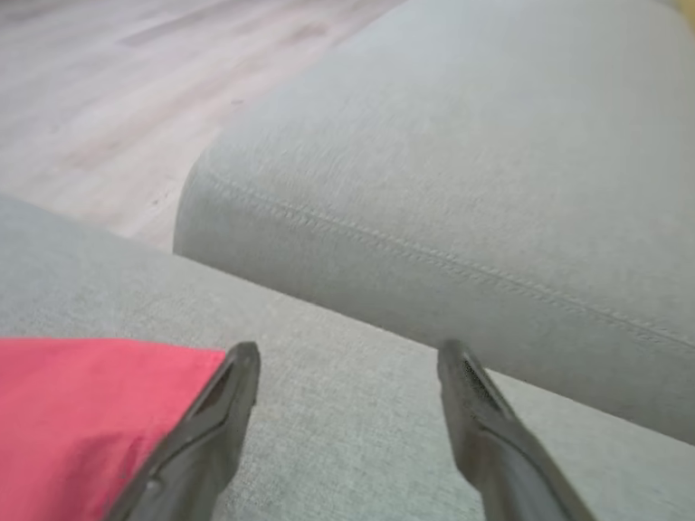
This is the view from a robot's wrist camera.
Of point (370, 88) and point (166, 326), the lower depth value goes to point (166, 326).
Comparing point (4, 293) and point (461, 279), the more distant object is point (461, 279).
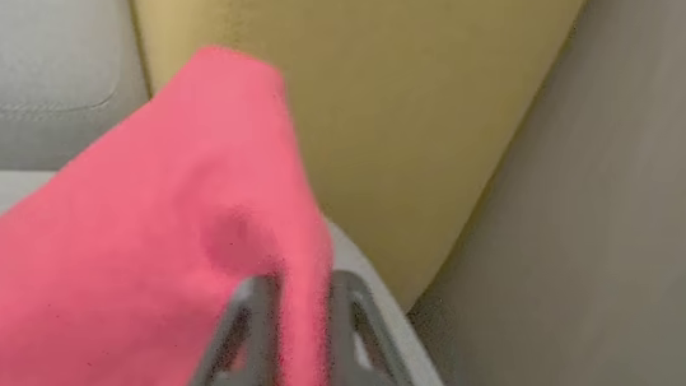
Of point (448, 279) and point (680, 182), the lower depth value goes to point (680, 182).
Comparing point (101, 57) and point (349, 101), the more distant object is point (101, 57).
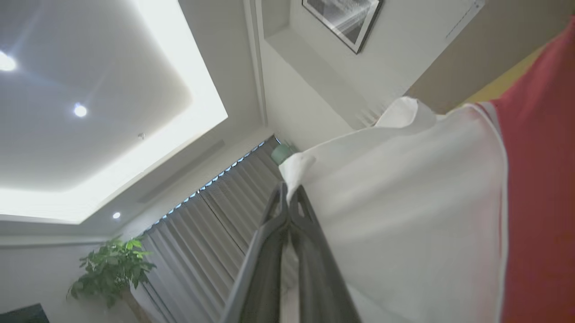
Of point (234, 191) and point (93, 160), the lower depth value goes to point (93, 160).
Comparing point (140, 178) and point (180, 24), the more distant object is point (140, 178).
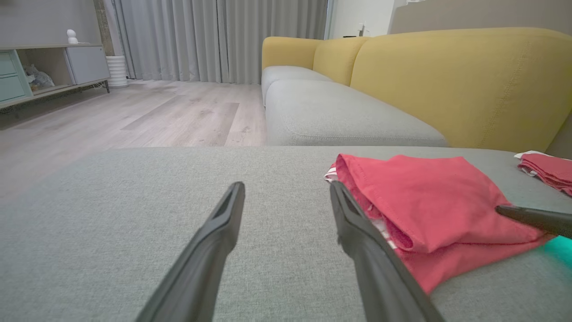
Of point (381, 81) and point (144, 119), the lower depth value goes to point (381, 81).
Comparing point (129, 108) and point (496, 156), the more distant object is point (129, 108).
